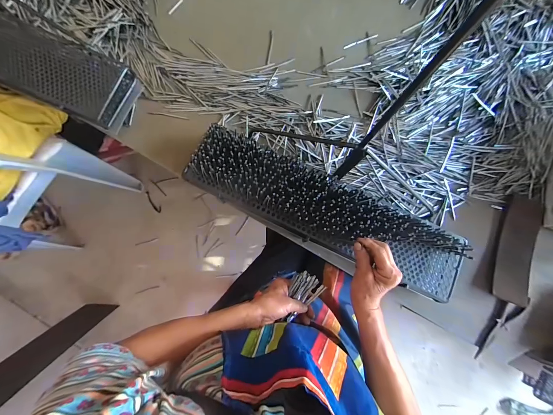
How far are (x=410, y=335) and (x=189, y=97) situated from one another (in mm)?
1226

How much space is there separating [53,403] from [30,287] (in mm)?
1247

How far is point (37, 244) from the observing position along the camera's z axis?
1.074 meters

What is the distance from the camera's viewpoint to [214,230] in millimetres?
1130

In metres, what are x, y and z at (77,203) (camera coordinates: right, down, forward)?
(-0.919, -0.017, 1.134)

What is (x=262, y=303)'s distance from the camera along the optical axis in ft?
1.410

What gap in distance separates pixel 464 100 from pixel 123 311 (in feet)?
4.656

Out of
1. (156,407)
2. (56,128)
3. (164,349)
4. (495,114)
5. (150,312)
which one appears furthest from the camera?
(150,312)

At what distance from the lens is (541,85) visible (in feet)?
2.083

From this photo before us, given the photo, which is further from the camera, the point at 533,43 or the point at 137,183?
the point at 137,183

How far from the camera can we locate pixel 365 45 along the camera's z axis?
67.6 cm

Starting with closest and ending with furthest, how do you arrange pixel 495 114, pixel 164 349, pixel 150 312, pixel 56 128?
pixel 164 349, pixel 495 114, pixel 56 128, pixel 150 312

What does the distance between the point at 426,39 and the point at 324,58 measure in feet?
0.964

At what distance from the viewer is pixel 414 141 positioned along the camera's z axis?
64.0 centimetres

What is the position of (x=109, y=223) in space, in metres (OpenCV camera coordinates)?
(-0.773, 0.076, 1.141)

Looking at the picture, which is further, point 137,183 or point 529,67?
point 137,183

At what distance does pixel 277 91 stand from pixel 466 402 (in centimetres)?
141.0

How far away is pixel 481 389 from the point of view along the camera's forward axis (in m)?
1.012

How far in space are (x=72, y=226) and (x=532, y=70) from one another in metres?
1.760

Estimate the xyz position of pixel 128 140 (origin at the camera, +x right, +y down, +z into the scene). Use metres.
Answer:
(-0.376, -0.171, 0.626)

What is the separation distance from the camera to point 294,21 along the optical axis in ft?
2.241

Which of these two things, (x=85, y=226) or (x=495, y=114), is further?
(x=85, y=226)

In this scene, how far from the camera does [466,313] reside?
58.3 cm
